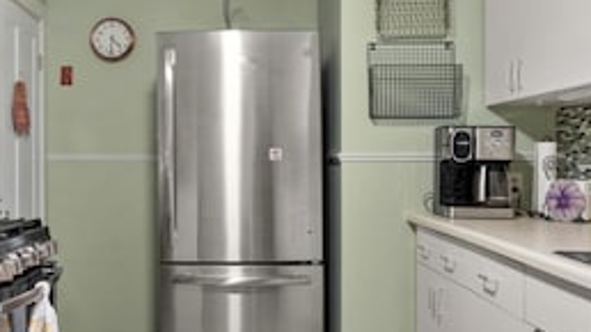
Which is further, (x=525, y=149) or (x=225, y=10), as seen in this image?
(x=225, y=10)

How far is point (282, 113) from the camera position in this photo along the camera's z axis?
12.3ft

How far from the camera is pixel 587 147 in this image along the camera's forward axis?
3.37 m

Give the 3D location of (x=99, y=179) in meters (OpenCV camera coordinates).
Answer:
(-1.18, 0.08, 4.67)

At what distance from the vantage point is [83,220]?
465cm

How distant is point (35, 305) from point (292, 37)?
73.9 inches

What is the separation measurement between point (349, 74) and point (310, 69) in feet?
0.77

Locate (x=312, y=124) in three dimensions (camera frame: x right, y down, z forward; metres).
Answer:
(0.07, -0.19, 3.75)

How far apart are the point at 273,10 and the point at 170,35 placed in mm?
1150

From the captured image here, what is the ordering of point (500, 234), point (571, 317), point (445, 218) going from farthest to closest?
point (445, 218) > point (500, 234) > point (571, 317)

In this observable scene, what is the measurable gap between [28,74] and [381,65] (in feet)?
6.41

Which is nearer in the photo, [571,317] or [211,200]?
[571,317]

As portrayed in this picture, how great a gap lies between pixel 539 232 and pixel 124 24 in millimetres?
2897

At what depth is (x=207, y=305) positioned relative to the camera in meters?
3.71

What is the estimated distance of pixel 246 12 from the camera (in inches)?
187

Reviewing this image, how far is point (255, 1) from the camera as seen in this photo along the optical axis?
4.75 metres

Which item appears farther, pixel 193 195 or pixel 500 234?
pixel 193 195

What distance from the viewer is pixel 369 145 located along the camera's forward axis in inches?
142

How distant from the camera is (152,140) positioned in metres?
4.71

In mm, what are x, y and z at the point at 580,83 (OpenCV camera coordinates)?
(888, -255, 2630)

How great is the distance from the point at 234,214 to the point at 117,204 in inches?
48.6

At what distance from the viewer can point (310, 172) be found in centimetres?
375

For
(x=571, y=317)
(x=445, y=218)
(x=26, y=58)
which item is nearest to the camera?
(x=571, y=317)
